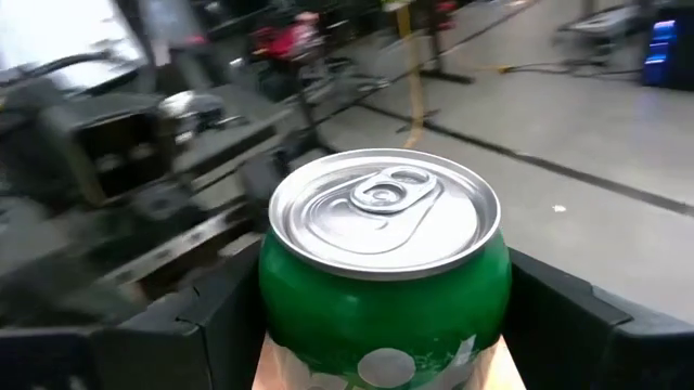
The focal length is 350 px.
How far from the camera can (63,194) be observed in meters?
0.214

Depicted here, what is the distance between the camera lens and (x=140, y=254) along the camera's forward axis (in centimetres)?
18.0

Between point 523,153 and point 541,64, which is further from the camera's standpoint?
point 541,64

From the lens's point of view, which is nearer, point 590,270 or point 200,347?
point 200,347

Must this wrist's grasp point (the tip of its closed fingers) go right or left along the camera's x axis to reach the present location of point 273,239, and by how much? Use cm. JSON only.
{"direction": "left", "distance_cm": 2.9}

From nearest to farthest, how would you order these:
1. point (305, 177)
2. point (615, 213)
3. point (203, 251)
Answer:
1. point (305, 177)
2. point (203, 251)
3. point (615, 213)

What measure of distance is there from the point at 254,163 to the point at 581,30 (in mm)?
3540

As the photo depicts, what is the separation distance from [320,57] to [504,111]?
1364mm

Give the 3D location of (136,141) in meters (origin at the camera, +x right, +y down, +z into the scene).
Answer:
(-0.120, -0.029, 0.192)

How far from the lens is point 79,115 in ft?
0.592

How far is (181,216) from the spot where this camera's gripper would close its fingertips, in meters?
0.145

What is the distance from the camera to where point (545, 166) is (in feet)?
6.476

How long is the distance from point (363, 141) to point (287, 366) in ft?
8.740

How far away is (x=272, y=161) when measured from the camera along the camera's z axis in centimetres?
24.4

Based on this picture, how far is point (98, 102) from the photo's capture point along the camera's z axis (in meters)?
0.194

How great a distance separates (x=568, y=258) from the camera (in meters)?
1.490

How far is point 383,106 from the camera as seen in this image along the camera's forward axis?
309.4 cm

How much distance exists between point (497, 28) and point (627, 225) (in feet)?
10.039

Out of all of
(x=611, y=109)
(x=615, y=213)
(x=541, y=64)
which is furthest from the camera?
(x=541, y=64)

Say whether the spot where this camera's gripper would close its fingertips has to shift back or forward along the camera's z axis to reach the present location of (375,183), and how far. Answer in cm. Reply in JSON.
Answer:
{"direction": "back", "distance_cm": 2.2}

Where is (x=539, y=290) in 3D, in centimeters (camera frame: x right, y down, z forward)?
(4.1, 2.2, 7.8)

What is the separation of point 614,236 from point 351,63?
8.315 ft

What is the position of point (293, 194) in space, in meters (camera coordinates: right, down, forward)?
(-0.015, 0.000, 0.087)

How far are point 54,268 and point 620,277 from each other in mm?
1719

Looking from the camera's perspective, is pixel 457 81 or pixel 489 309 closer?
pixel 489 309

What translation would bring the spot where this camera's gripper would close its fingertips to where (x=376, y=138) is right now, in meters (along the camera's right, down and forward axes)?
(0.167, -0.452, 2.594)

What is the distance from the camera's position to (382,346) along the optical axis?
0.070 meters
